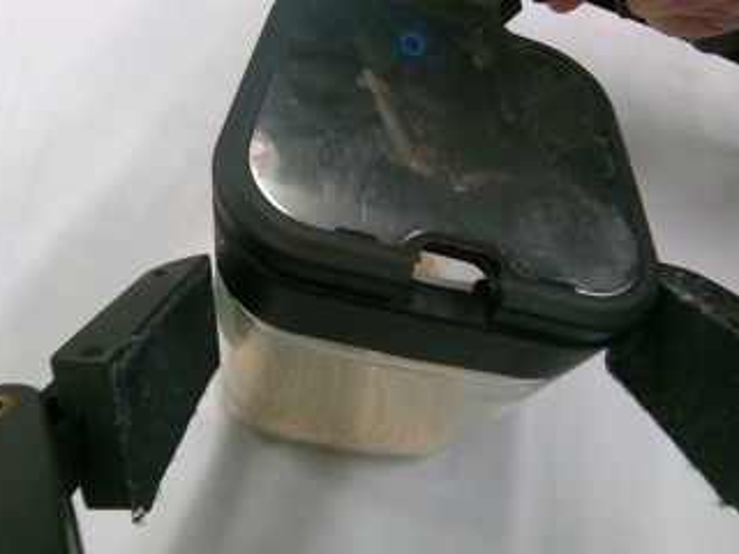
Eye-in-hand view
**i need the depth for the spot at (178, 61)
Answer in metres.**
0.208 m.

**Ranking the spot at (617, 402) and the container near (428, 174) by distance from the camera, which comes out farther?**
The spot at (617, 402).

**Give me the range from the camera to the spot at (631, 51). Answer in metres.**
0.309 m.

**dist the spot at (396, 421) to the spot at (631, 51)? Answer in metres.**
0.301 m.

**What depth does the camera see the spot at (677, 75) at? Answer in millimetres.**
308 mm.

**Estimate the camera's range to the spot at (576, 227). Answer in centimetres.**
8.9 cm.

